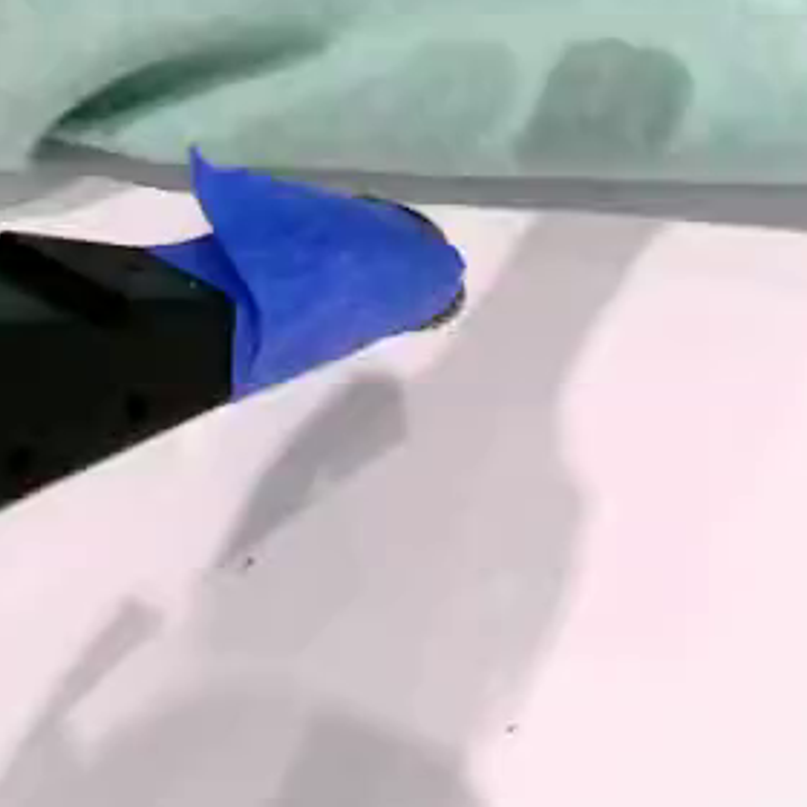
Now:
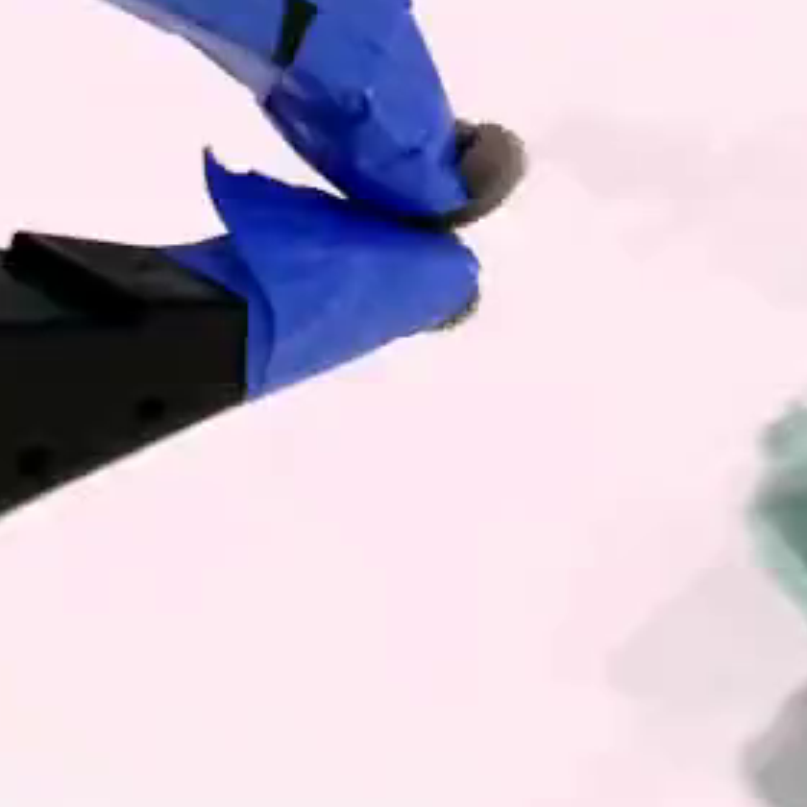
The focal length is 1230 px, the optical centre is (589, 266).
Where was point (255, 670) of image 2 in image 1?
out of view
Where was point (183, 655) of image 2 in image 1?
out of view
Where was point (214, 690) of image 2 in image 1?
out of view
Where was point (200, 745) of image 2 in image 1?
out of view
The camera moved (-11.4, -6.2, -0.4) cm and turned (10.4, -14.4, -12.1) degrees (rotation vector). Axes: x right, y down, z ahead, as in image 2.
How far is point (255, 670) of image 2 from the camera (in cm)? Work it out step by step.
Same point in image 1: out of view, so can't triangulate
Depth ≈ 30.4 cm
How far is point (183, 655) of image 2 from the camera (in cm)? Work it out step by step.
Same point in image 1: out of view, so can't triangulate
Depth ≈ 31.6 cm
